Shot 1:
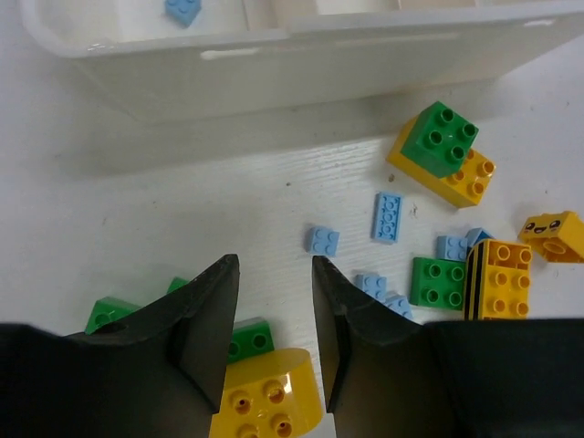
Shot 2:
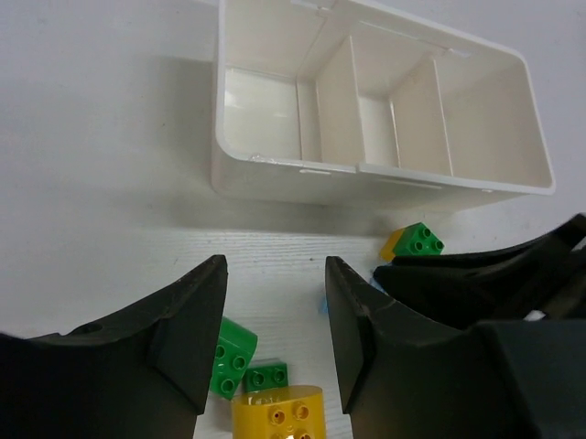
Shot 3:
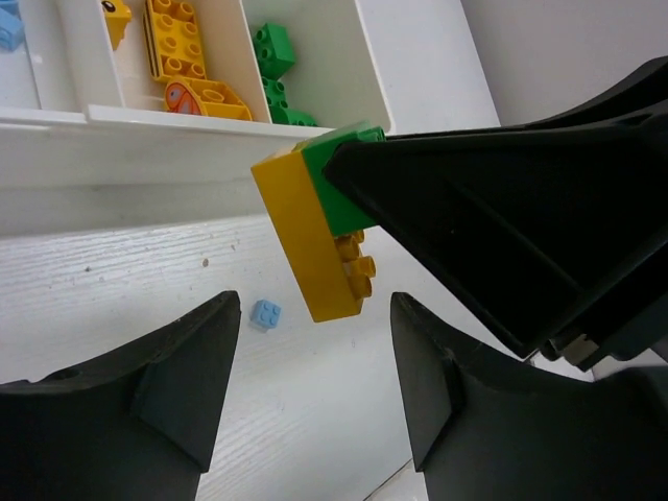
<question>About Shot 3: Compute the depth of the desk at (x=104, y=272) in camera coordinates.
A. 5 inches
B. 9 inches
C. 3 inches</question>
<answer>B</answer>
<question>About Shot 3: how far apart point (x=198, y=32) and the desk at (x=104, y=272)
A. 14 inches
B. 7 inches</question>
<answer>B</answer>
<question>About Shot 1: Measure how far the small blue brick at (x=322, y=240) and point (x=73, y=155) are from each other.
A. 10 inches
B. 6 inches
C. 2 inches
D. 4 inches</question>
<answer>B</answer>
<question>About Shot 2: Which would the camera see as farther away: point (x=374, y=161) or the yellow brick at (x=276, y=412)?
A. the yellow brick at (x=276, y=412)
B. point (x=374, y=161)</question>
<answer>B</answer>
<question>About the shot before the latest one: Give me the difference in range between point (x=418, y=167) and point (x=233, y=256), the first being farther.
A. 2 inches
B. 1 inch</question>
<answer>A</answer>
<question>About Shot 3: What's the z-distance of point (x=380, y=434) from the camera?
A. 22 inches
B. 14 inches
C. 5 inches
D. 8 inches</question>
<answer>B</answer>
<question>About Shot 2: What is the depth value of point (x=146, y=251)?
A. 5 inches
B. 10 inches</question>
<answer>B</answer>
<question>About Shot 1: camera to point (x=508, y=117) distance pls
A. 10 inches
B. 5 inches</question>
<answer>A</answer>
